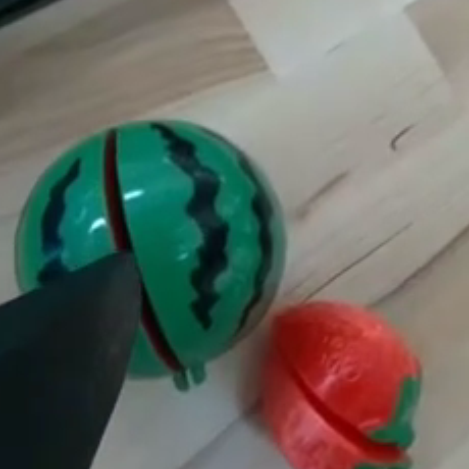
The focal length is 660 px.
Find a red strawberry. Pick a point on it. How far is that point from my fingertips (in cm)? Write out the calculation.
Where the fingertips would meet: at (389, 282), depth: about 11.0 cm
Red strawberry: at (339, 392), depth: about 16.7 cm
Ahead = object depth - fingertip depth = 16.7 - 11.0 = 5.7 cm
Right of the fingertips: about -0.7 cm
Down from the fingertips: about 3.8 cm
Straight-line distance = sqrt(ahead^2 + right^2 + down^2) = sqrt(5.7^2 + (-0.7)^2 + 3.8^2) = 6.9 cm
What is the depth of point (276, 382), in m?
0.177
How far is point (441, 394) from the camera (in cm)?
21.6
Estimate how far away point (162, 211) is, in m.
0.140
